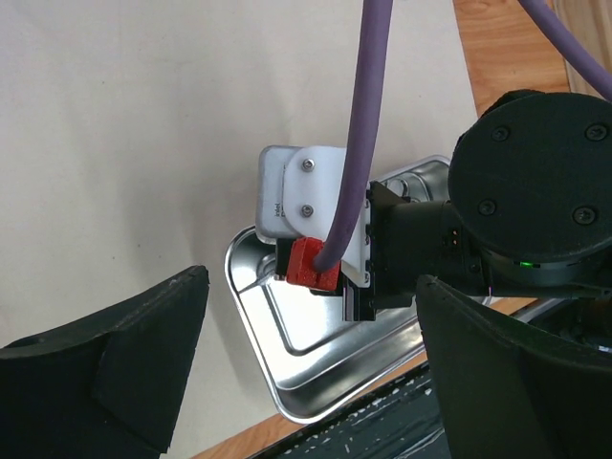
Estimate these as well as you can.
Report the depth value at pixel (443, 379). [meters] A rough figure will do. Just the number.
0.12

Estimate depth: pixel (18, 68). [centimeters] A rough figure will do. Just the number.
25

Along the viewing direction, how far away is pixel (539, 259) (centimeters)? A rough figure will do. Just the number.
11

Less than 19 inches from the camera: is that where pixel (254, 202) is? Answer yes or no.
Yes

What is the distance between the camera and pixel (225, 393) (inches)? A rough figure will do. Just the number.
12

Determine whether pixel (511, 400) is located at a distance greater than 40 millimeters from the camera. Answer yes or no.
Yes

